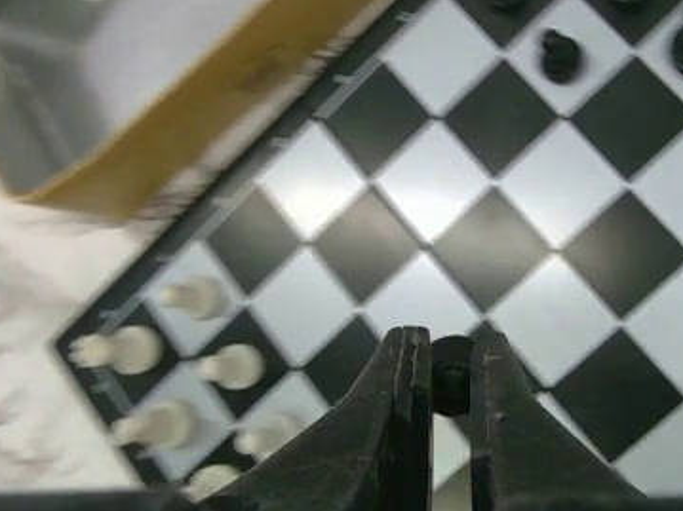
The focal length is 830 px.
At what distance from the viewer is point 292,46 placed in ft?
1.02

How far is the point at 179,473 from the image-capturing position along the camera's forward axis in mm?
317

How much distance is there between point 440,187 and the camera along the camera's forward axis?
283 millimetres

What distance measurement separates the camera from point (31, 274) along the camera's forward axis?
1.229ft

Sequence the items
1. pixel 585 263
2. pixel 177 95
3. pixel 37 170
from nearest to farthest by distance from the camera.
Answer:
pixel 585 263, pixel 177 95, pixel 37 170

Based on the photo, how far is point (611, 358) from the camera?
0.831 ft

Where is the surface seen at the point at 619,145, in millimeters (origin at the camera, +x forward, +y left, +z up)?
(257, -90, 36)

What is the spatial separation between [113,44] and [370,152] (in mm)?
136

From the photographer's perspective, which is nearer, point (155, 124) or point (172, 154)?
point (155, 124)

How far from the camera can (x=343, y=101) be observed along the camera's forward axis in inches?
11.86

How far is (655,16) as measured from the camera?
25.6 centimetres

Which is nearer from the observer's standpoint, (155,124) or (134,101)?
(155,124)

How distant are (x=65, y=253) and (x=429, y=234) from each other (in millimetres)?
167

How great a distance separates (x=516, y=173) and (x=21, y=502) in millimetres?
249

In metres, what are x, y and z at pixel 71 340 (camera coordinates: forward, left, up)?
(0.342, 0.102, -0.033)

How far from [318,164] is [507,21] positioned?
8.4 cm

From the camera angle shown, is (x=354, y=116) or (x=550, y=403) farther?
(x=354, y=116)

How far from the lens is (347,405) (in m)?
0.11

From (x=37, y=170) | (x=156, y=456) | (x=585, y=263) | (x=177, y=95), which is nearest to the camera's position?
(x=585, y=263)

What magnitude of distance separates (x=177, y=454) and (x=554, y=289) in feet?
0.50

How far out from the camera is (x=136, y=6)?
0.36 metres

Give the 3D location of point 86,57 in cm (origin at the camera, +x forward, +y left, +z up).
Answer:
(37.0, 10.5, 8.4)

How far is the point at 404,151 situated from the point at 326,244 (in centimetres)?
4.3
